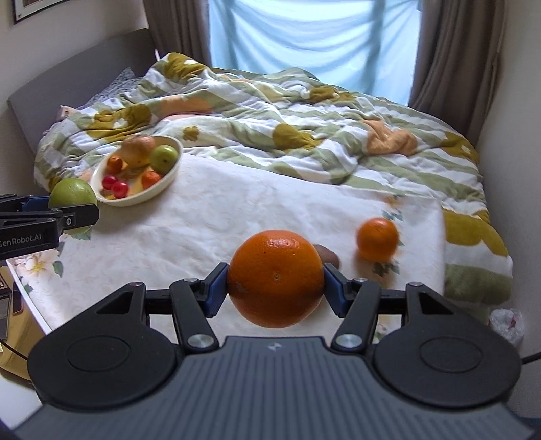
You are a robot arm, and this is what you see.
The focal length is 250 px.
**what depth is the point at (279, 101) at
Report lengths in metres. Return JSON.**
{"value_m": 1.022}

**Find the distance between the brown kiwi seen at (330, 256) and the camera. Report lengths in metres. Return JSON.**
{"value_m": 0.272}

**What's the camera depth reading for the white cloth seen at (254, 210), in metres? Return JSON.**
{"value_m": 0.371}

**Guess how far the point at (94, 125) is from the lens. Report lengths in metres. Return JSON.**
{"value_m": 0.852}

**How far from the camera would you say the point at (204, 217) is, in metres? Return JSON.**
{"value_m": 0.362}

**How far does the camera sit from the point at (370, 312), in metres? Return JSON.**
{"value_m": 0.072}

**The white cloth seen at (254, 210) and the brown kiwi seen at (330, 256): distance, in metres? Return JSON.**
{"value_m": 0.143}

